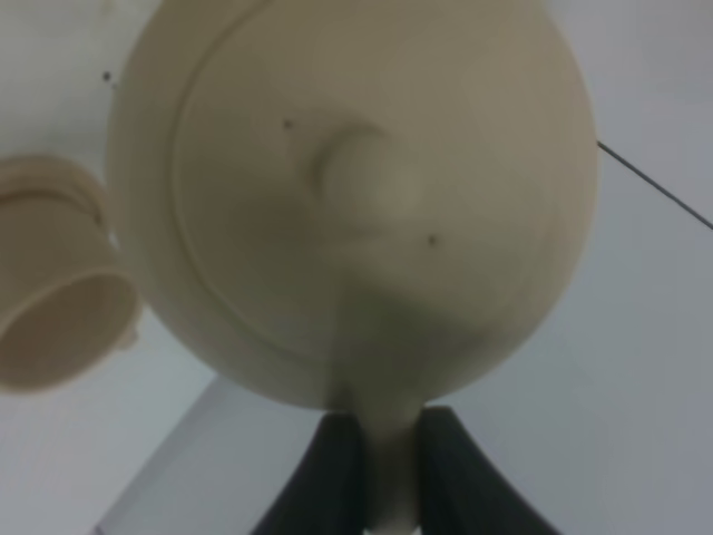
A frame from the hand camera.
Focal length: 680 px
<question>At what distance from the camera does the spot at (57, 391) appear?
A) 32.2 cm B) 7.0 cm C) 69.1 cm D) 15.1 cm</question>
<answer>A) 32.2 cm</answer>
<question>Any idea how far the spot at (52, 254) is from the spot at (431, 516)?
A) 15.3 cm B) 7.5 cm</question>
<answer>A) 15.3 cm</answer>
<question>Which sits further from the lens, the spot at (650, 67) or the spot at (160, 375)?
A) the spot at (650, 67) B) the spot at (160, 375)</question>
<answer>B) the spot at (160, 375)</answer>
